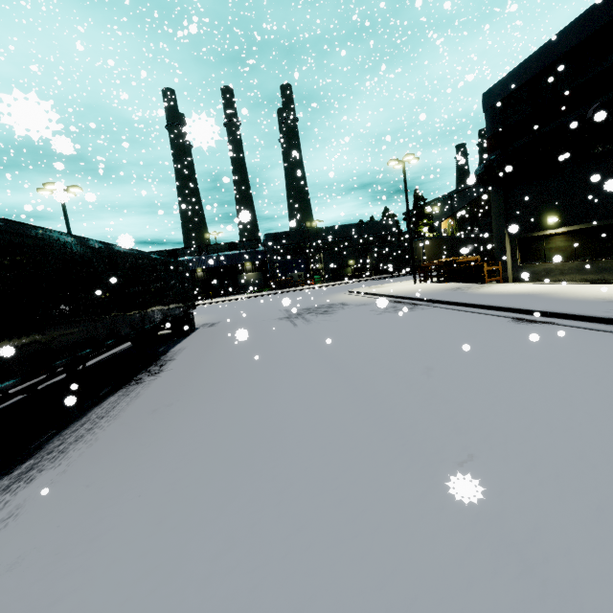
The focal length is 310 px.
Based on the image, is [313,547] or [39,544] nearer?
[313,547]

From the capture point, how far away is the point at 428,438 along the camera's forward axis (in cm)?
403

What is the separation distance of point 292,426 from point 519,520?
301 centimetres

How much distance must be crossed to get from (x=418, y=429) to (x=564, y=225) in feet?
52.1

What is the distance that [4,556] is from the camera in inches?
120

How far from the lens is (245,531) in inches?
116

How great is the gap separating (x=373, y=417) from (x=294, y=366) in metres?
3.55

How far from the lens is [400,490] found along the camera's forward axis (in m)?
3.18

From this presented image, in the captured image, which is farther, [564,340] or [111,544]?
[564,340]

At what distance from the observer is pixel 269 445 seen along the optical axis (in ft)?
14.4

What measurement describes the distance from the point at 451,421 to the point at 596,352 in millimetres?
4198

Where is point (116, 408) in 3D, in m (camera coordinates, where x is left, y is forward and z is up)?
(4.20, 6.77, -2.25)

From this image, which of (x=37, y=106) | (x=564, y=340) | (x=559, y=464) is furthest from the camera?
(x=564, y=340)

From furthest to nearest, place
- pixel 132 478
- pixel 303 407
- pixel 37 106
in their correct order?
pixel 303 407 → pixel 132 478 → pixel 37 106

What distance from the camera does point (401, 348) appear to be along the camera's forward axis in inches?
329

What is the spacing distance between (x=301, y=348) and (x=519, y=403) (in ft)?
20.7

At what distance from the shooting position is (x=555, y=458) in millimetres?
3350

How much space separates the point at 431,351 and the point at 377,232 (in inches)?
2113

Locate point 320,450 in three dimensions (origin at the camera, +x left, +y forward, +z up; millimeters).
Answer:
(-186, 4109, -1933)

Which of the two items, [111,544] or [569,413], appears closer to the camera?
[111,544]

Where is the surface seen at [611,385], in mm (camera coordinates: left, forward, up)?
(-4736, 4758, -1227)

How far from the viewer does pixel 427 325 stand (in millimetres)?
10688

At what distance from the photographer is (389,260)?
139ft
